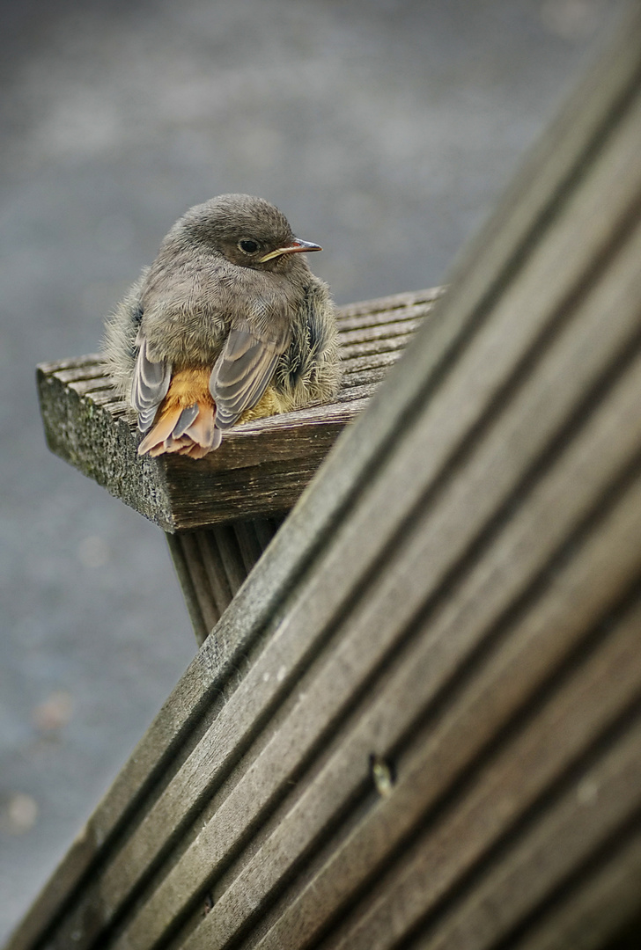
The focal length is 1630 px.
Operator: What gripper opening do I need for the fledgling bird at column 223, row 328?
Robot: 6.8 centimetres
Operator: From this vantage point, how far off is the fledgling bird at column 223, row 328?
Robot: 48.4 centimetres
